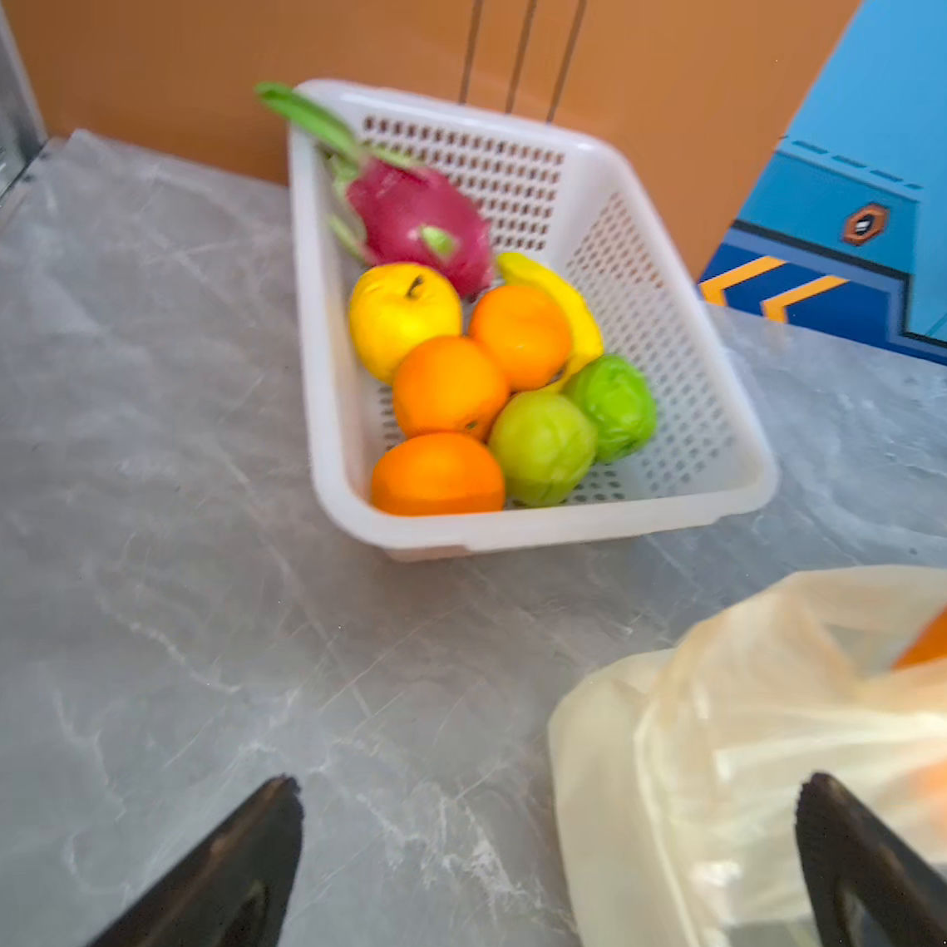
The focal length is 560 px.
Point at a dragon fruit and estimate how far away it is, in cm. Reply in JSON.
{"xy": [418, 223], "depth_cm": 38.4}
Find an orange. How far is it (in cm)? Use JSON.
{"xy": [518, 327], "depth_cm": 40.0}
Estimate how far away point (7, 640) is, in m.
0.265
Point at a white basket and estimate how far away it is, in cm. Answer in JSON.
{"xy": [563, 199], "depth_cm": 49.6}
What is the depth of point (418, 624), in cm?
33.1
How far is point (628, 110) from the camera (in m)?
0.472
